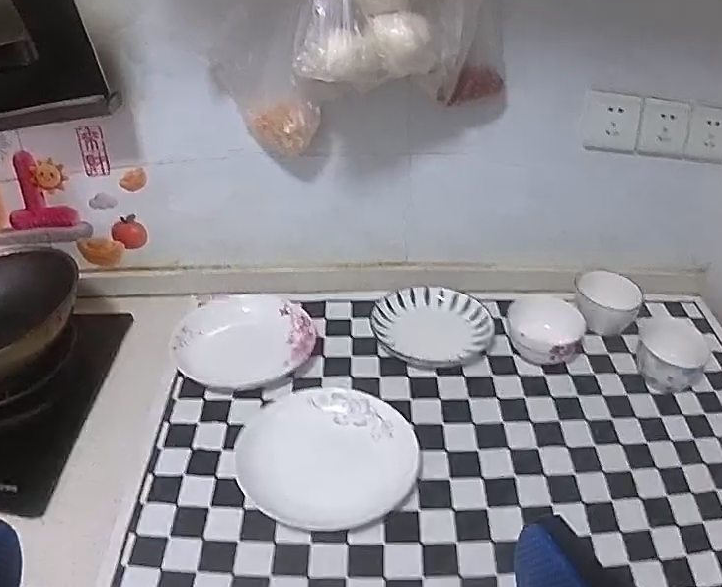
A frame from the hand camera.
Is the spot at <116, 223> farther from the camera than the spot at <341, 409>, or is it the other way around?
The spot at <116, 223>
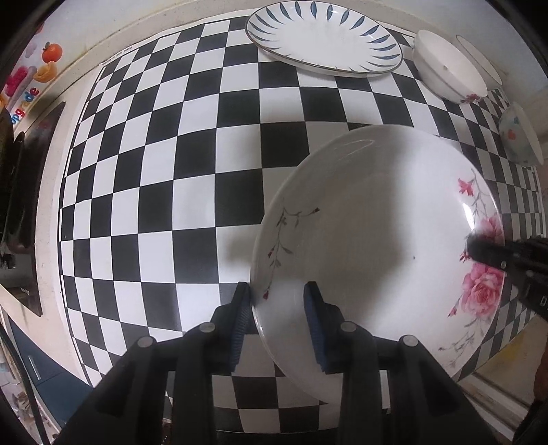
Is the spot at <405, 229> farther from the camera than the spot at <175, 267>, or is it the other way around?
The spot at <175, 267>
